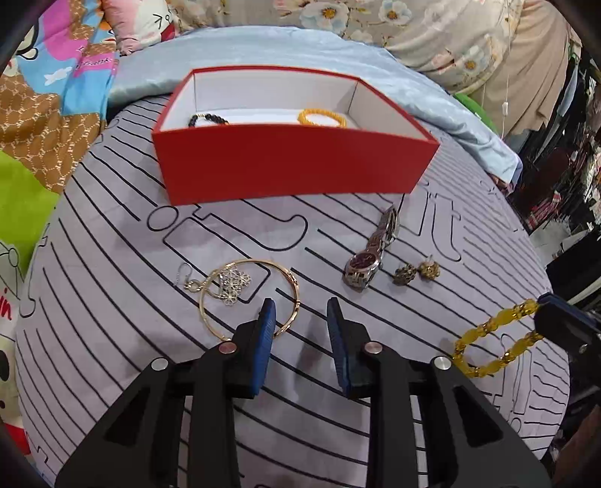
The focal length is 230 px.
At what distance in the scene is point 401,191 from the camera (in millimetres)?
213

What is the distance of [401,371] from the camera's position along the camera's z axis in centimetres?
6.3

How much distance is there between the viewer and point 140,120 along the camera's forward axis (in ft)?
0.73

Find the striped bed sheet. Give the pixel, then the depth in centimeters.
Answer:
(113, 338), 9.7 centimeters

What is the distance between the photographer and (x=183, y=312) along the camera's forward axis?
0.392 ft

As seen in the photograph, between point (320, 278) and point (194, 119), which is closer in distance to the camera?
point (320, 278)

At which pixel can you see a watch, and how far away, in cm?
[366, 259], 15.4 cm

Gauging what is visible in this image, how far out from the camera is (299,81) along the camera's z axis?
253mm

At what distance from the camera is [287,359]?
0.12m

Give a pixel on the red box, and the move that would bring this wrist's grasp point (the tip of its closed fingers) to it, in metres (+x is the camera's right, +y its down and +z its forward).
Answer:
(293, 169), offset (-0.005, -0.088, 0.031)

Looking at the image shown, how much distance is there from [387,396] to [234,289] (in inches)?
4.17

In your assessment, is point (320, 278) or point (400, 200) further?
point (400, 200)

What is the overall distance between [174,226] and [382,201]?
179 mm

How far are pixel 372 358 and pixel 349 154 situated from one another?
0.14 meters

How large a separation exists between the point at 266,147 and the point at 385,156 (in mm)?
95

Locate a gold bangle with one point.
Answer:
(250, 297)

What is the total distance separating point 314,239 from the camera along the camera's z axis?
0.17m

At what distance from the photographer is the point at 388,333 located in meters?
0.14

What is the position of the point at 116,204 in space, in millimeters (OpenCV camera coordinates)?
(-155, -33, 147)

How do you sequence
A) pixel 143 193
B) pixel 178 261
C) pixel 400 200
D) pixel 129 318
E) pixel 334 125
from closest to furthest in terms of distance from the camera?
pixel 129 318, pixel 178 261, pixel 143 193, pixel 400 200, pixel 334 125

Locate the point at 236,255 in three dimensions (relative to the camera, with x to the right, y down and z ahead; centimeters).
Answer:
(-4.2, 0.8, 14.7)
